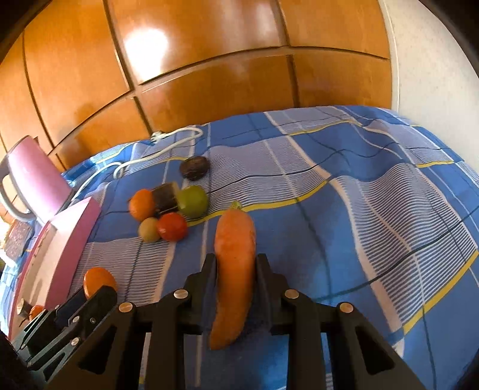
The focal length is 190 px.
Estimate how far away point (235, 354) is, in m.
0.088
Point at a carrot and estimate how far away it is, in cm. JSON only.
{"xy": [235, 238], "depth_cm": 11.7}
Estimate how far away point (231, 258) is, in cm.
11.0
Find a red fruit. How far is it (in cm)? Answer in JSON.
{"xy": [172, 226], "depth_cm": 16.4}
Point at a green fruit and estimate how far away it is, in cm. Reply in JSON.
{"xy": [192, 199], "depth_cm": 17.9}
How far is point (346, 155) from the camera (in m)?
0.209
